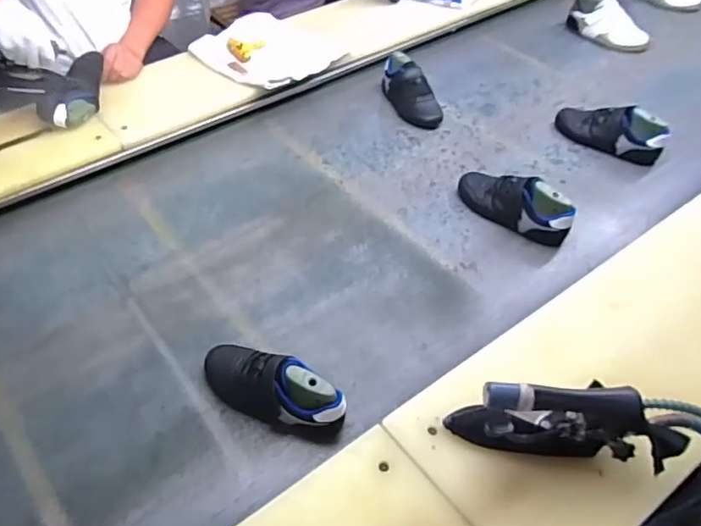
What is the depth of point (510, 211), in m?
0.936
